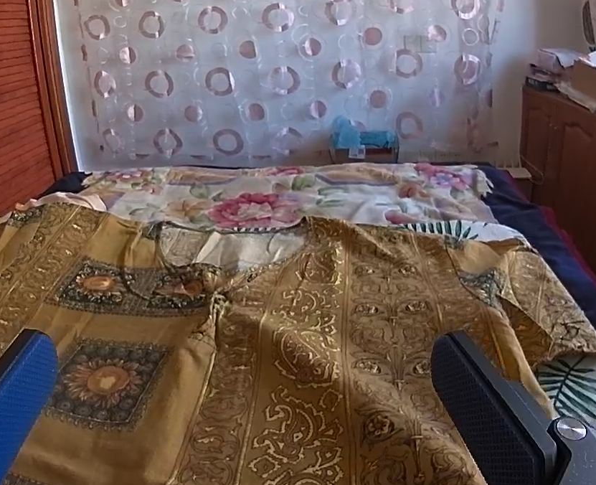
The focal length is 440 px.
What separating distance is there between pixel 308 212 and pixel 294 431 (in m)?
0.952

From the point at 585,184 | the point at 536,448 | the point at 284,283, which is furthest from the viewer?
the point at 585,184

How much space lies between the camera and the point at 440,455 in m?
0.232

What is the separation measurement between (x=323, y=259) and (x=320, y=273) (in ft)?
0.087

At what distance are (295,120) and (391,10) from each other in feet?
2.300

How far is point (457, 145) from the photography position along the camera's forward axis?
6.841 feet

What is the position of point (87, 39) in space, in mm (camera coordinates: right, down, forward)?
(-1049, -1022, 1954)

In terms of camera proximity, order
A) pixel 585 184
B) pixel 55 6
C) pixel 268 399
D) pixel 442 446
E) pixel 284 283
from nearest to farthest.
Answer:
1. pixel 442 446
2. pixel 268 399
3. pixel 284 283
4. pixel 585 184
5. pixel 55 6

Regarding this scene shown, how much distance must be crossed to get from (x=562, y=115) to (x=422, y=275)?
167.8cm

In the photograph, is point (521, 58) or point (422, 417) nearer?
point (422, 417)

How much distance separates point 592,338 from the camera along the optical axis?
319 mm

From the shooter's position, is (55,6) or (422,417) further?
(55,6)

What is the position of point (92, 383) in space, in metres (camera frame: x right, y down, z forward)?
(-0.153, 0.110, 0.309)

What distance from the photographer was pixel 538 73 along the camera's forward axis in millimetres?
1858

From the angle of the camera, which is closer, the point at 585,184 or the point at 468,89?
the point at 585,184

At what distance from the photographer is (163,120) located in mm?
2125

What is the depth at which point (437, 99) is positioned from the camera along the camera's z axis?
200.4 centimetres

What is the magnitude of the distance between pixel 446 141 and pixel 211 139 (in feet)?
3.754

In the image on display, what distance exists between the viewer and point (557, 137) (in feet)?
5.647

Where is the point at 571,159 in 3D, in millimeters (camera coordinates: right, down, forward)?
(1148, -318, 1622)

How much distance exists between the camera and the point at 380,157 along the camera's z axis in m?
1.966

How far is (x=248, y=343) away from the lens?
35.1 cm

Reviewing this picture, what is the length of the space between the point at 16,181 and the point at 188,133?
3.737 ft
